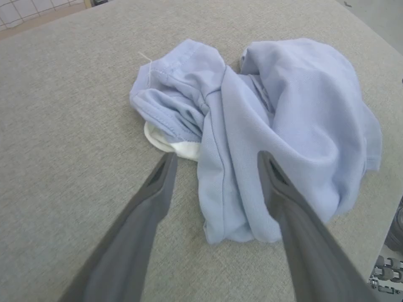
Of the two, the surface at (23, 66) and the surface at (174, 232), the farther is the surface at (23, 66).
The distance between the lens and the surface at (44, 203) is 161 mm.
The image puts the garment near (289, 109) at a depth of 197 mm.
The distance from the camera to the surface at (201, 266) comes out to 169 mm.
